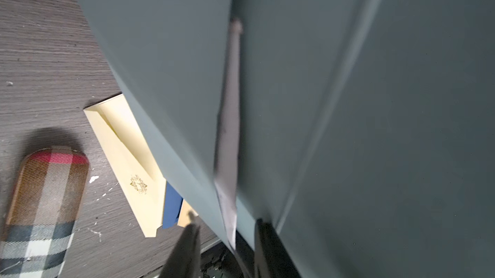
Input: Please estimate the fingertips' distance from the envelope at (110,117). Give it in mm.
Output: Approximately 227 mm
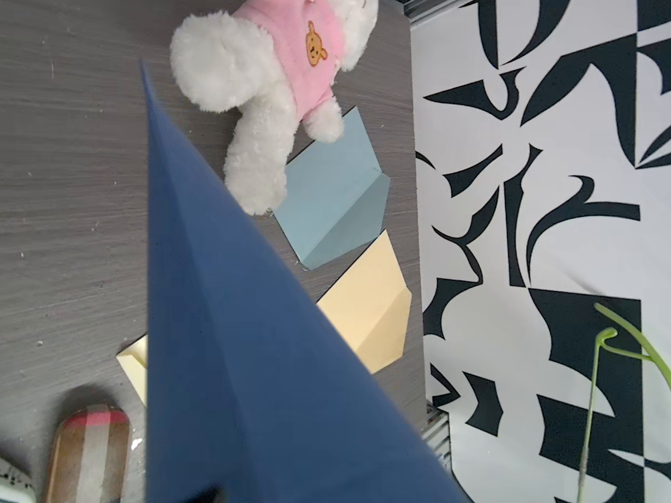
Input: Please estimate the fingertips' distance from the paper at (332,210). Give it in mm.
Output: Approximately 446 mm
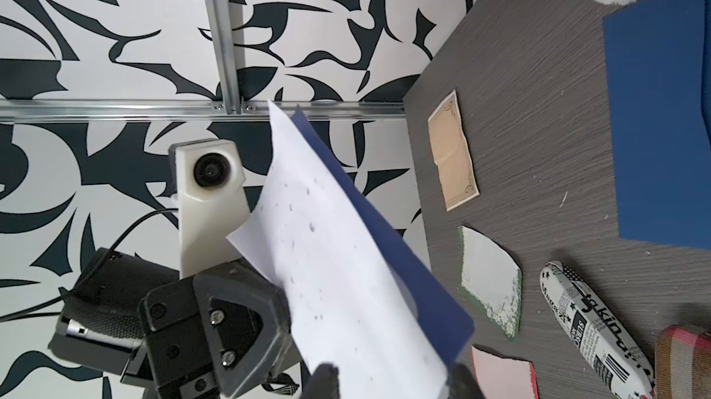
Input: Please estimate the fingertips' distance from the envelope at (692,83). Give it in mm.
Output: Approximately 365 mm
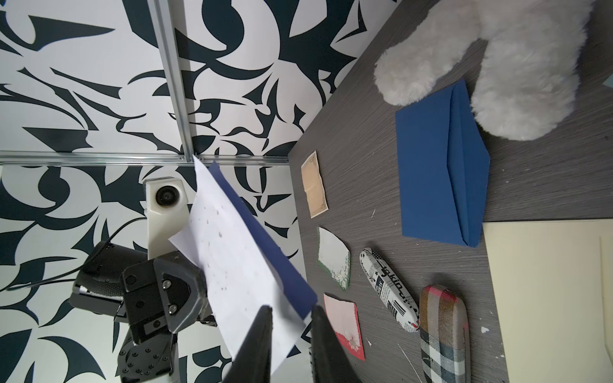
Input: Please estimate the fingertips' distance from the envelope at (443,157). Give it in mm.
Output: Approximately 342 mm
